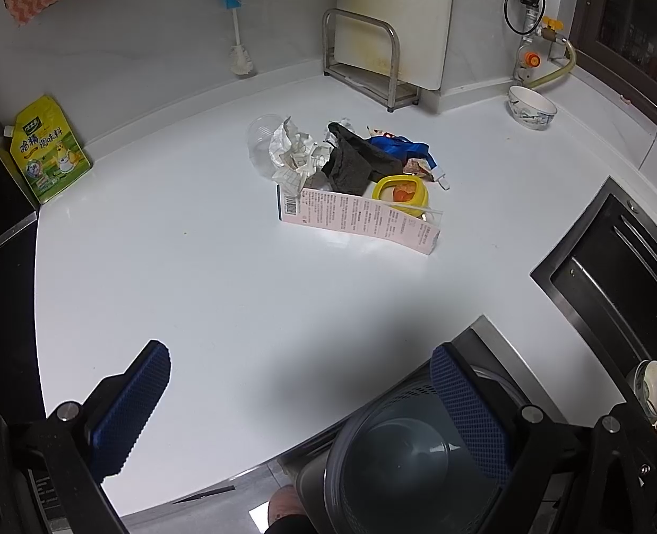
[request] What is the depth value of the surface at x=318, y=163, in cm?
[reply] 33.5
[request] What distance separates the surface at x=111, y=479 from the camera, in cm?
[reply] 21.0
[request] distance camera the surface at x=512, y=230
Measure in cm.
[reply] 39.1
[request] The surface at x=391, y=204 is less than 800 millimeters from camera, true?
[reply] Yes
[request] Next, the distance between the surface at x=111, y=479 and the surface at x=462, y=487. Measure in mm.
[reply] 515
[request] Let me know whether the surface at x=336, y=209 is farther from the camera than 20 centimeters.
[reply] Yes
